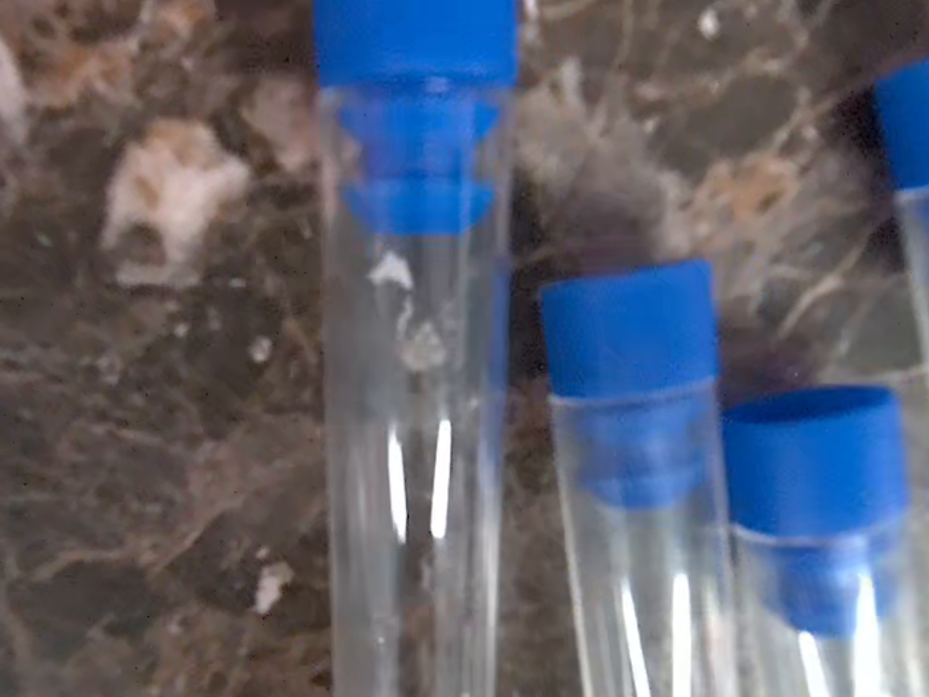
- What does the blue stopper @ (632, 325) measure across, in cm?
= 1.4
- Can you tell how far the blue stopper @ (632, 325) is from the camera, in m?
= 0.081
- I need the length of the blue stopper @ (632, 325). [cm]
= 2.2
